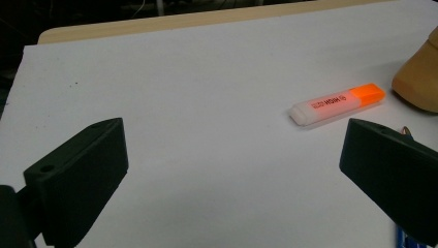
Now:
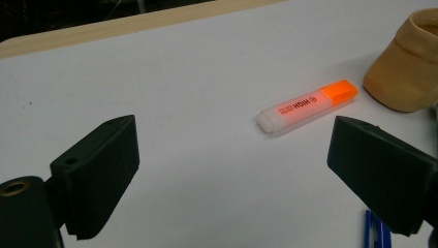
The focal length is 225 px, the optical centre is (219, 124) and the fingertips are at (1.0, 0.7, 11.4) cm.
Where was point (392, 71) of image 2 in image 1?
[425, 72]
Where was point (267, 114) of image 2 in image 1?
[299, 107]
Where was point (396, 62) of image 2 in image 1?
[429, 62]
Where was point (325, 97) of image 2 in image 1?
[354, 97]
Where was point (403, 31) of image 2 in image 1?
[437, 33]
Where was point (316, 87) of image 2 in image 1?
[346, 87]
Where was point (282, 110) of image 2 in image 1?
[314, 105]
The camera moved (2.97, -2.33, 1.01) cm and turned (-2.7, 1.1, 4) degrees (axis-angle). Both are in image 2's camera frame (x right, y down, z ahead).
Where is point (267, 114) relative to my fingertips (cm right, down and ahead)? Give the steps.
Match in image 1: (299, 107)
Lens distortion: small
Without the rotation = (299, 107) rotated by (2.7, -1.1, -4) degrees = (293, 91)
Parallax in x = 293 - 267 = 26 px
Pixels from centre = 293 - 219 = 74 px
Depth = (focal length * move right - pixels from centre * move ahead) / parallax = (225 * 2.97 - 74 * 1.01) / 26 = (668.25 - 74.74) / 26 = 593.51 / 26 = 22.8 cm
Right of the camera = (x - centre x) * depth / focal length = (267 - 219) * 22.8 / 225 = 4.9 cm
Down from the camera = (y - centre y) * depth / focal length = (114 - 124) * 22.8 / 225 = -1.0 cm
Offset = (right, down, depth) - fingertips = (4.9, -1.0, 22.8) - (1.0, 0.7, 11.4) = (3.9, -1.7, 11.4) cm
Is that point where the fingertips would close? no
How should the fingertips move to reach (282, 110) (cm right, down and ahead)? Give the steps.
Match in image 1: (314, 105)
Lens distortion: small
Without the rotation = (314, 105) rotated by (2.7, -1.1, -4) degrees = (308, 88)
Parallax in x = 308 - 282 = 26 px
Pixels from centre = 308 - 219 = 89 px
Depth = (focal length * move right - pixels from centre * move ahead) / parallax = (225 * 2.97 - 89 * 1.01) / 26 = (668.25 - 89.89) / 26 = 578.36 / 26 = 22.2 cm
Right of the camera = (x - centre x) * depth / focal length = (282 - 219) * 22.2 / 225 = 6.2 cm
Down from the camera = (y - centre y) * depth / focal length = (110 - 124) * 22.2 / 225 = -1.4 cm
Offset = (right, down, depth) - fingertips = (6.2, -1.4, 22.2) - (1.0, 0.7, 11.4) = (5.2, -2.1, 10.8) cm
Is that point where the fingertips would close? no
